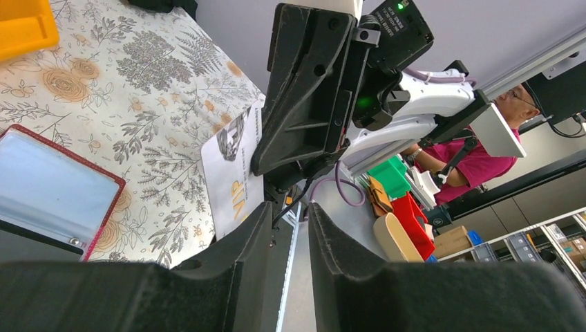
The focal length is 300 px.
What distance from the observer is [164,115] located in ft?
1.36

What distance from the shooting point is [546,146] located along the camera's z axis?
13.355ft

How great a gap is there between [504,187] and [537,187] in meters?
0.40

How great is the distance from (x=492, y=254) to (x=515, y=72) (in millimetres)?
3744

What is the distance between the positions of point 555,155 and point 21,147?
534.6cm

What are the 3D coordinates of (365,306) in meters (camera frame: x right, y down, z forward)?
(0.011, 0.022, 0.048)

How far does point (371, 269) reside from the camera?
2.76 inches

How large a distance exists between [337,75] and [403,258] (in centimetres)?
61.4

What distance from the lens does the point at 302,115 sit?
0.21 metres

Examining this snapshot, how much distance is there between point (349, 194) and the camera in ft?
2.51

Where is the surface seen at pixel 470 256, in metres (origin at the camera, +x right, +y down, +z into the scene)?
(2.153, 1.076, 3.609)

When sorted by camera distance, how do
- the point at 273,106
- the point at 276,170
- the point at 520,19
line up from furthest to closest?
the point at 520,19, the point at 276,170, the point at 273,106

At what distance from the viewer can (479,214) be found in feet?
15.20

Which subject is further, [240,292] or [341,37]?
[341,37]

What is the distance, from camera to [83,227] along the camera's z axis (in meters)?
0.26

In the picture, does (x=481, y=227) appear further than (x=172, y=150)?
Yes

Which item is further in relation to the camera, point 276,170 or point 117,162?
point 276,170

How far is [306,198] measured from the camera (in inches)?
23.38

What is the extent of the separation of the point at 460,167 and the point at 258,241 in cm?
150.5

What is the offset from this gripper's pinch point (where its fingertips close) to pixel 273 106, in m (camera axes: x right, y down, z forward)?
(-0.011, -0.058, 0.039)

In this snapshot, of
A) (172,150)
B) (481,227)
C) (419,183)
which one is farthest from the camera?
(481,227)

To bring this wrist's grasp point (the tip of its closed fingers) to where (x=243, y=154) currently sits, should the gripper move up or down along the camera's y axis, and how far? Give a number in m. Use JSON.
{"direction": "up", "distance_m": 0.026}

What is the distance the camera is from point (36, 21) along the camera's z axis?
0.944ft

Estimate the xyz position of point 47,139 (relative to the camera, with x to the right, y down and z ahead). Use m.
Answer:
(-0.229, -0.027, 0.271)

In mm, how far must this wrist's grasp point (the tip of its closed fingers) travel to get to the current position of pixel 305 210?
424

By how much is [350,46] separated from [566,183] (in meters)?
5.21

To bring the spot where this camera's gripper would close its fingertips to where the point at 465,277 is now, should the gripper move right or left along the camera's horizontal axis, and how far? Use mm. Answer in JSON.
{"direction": "right", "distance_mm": 21}
